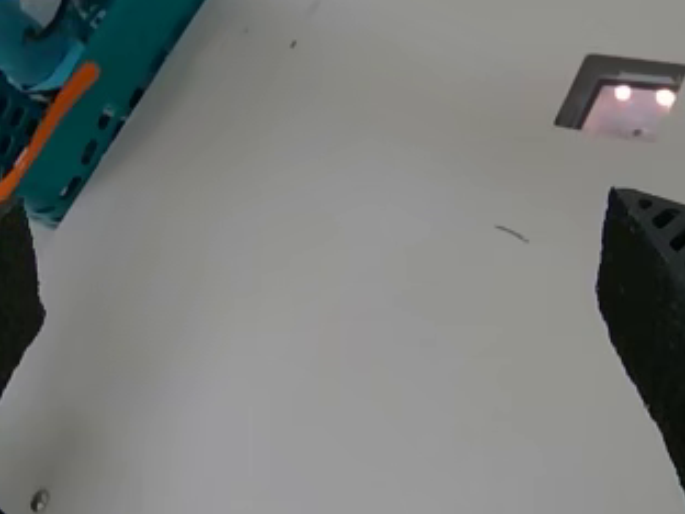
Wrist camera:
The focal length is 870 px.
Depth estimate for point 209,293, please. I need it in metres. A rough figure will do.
Maybe 0.56 m.
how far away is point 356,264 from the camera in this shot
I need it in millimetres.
511 mm.
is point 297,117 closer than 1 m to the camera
yes
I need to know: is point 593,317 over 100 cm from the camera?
no
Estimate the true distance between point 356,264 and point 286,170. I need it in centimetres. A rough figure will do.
I get 10 cm.
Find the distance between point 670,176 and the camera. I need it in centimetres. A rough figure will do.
Around 43 cm.
